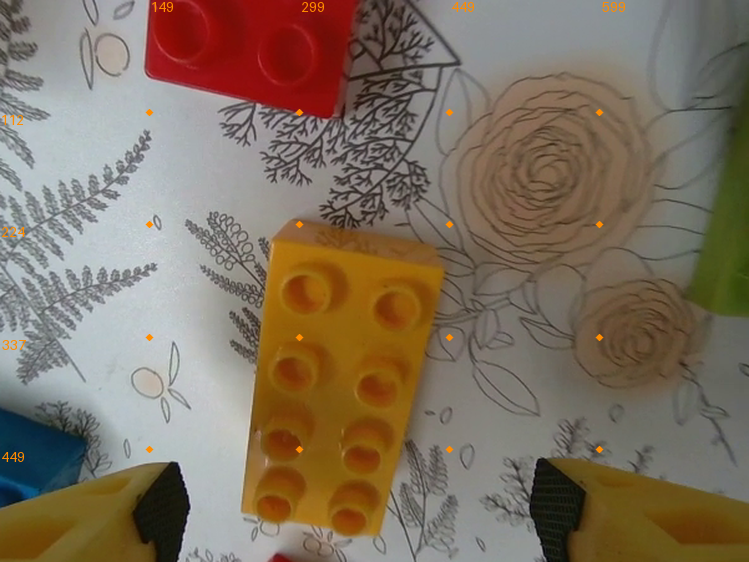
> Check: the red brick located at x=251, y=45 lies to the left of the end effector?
Yes
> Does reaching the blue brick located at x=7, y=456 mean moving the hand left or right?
left
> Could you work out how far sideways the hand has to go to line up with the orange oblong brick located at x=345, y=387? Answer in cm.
left: 0.3
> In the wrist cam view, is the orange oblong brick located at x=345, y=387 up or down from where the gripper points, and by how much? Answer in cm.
up: 1.6
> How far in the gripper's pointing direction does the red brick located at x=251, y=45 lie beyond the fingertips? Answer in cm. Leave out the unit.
1.5
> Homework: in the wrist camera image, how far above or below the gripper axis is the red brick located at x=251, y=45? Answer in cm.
up: 7.6
